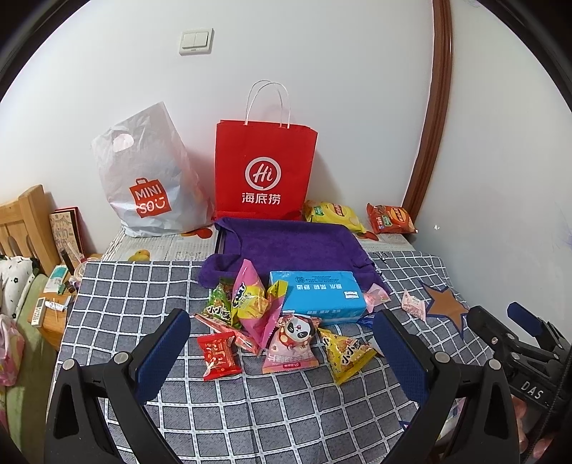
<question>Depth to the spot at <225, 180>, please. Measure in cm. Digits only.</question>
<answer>49.1</answer>
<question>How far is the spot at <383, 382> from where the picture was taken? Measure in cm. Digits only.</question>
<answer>27.0</answer>
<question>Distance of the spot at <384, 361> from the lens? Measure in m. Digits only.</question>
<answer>0.296</answer>
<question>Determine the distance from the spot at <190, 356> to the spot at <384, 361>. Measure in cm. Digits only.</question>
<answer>30.5</answer>
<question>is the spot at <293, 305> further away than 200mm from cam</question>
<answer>yes</answer>
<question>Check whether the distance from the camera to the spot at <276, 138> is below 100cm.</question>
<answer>yes</answer>
